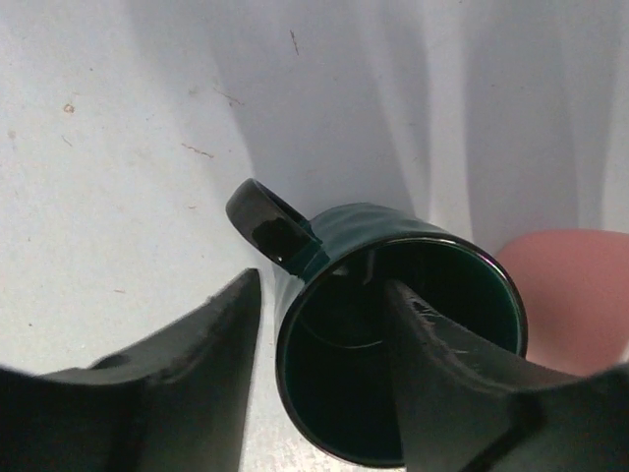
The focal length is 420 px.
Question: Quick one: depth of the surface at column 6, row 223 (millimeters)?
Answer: 194

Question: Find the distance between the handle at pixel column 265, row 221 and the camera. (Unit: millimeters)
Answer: 137

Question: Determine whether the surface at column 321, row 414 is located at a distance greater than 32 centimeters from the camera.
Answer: no

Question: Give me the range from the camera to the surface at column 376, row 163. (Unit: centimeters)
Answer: 20.7

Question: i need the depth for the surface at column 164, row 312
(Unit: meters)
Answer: 0.213

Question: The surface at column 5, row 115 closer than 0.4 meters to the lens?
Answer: yes

